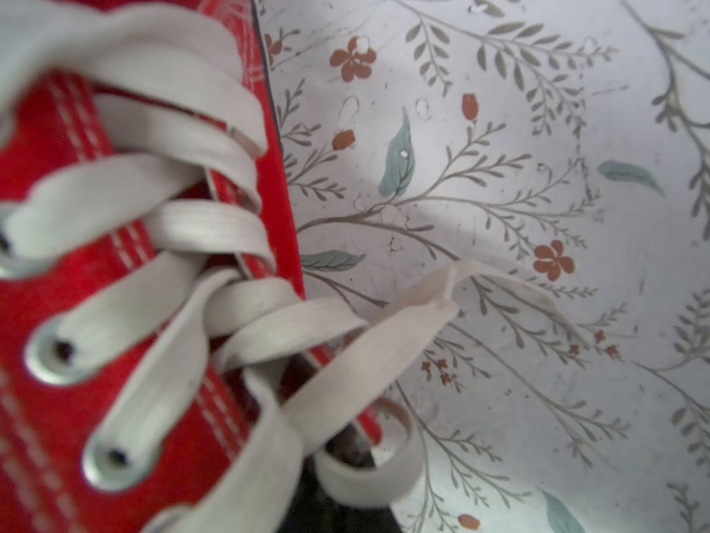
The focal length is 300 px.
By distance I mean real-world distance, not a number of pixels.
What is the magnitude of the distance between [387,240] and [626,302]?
0.091 m

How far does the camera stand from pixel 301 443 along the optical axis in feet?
0.199

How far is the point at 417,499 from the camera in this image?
12.4 centimetres

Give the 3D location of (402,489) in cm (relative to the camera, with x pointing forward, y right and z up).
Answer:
(6.7, 1.0, -4.6)

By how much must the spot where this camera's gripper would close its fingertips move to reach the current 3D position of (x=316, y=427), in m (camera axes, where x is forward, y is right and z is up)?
(-0.034, -0.003, 0.018)

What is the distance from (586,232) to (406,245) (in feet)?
0.218

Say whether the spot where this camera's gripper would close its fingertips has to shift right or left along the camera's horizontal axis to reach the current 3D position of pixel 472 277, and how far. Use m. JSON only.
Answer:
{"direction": "right", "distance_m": 0.051}

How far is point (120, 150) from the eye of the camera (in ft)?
0.191

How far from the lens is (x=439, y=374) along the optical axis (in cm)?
12.1

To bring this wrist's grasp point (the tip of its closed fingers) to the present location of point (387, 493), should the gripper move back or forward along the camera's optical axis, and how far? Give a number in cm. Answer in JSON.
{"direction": "back", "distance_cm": 3.1}

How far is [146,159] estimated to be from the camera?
0.058m

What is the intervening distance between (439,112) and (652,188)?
0.082 m

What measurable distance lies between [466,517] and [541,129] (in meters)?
0.144

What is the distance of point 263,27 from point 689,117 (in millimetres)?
163

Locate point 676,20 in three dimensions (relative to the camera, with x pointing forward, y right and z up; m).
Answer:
(0.113, 0.116, 0.083)

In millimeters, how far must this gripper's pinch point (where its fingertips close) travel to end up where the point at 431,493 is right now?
57

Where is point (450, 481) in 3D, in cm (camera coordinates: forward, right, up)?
(12.3, 3.8, -8.0)

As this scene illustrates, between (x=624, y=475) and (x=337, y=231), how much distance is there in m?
0.140

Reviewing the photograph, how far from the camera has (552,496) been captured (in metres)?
0.122

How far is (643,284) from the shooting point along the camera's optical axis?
11.7 centimetres

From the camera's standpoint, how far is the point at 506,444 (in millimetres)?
121

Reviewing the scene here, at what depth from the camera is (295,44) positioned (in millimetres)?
117
